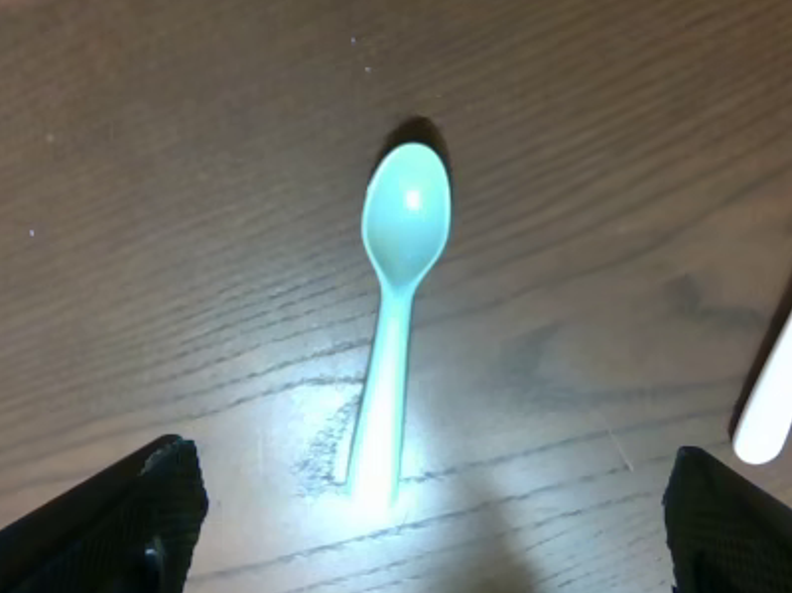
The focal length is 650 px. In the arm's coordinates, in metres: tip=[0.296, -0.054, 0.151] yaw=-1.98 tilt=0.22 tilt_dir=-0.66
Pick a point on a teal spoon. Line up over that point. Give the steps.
Teal spoon: at (405, 215)
Where the gripper would land: (404, 264)
Error right in the picture ≈ 0.001 m
Error up in the picture ≈ 0.019 m
Picture right, in the arm's axes = (cos(yaw), sin(yaw)) = (cos(-1.98), sin(-1.98)) = (-0.398, -0.917)
Picture up, in the arm's axes = (-sin(yaw), cos(yaw)) = (0.917, -0.398)
Move = error right × picture right + error up × picture up = 0.001 × (-0.398, -0.917) + 0.019 × (0.917, -0.398) = (0.017, -0.008) m
Goal = tip + move = (0.296, -0.054) + (0.017, -0.008) = (0.313, -0.062) m
Distance to move = √(0.017² + (-0.008)²) = 0.019 m
Lined up before the move (within 0.02 m)? 0.019 < 0.02, so yes
